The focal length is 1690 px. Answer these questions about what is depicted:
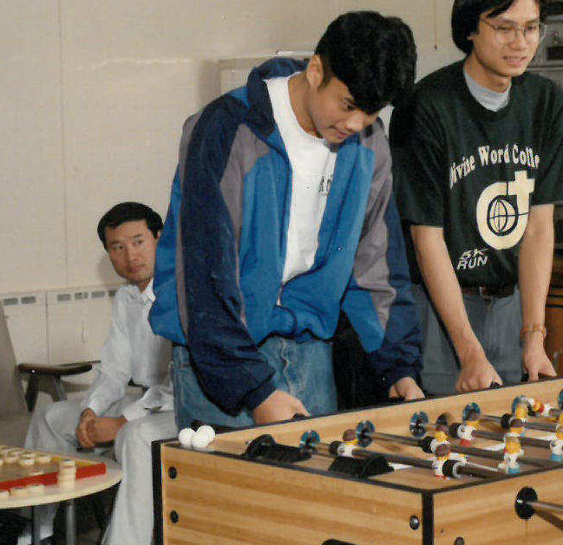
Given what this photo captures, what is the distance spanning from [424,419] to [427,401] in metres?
0.12

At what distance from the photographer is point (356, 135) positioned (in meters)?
3.87

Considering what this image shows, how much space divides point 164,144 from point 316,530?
5.22 metres

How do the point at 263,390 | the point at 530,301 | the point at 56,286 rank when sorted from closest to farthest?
the point at 263,390 → the point at 530,301 → the point at 56,286

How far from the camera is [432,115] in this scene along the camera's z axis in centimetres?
448

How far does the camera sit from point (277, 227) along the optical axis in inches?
147

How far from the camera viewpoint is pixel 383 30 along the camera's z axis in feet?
11.3

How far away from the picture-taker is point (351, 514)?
9.47 ft

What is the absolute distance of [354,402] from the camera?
415cm

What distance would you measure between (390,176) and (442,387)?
0.81 m

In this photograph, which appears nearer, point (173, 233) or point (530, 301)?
point (173, 233)

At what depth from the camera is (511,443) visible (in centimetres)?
313

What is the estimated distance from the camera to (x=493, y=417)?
12.1ft

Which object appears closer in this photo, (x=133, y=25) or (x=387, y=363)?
(x=387, y=363)

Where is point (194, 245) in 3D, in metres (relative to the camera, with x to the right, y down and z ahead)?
(-0.19, -0.06, 3.66)

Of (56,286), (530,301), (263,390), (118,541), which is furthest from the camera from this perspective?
(56,286)

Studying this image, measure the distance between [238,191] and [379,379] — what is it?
0.73 meters

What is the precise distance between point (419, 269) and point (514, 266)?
0.33 metres

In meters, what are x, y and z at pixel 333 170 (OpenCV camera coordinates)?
(0.12, -0.23, 3.85)

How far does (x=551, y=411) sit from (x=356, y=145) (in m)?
0.75

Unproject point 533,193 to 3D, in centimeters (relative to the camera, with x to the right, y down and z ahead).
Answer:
(70, -22, 468)

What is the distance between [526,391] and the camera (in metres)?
3.82

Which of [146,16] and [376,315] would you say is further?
[146,16]
